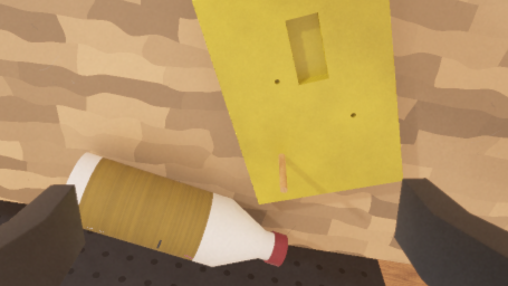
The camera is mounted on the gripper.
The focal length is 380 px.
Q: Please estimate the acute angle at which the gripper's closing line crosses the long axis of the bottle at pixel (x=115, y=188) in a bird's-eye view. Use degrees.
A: 21°
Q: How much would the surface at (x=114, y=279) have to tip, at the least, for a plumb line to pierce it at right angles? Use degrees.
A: 90°
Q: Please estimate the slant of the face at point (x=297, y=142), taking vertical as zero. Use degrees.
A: 90°
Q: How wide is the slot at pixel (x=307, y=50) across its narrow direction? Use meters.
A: 0.023 metres
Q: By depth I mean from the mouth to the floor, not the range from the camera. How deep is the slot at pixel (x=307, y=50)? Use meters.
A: 0.010 metres
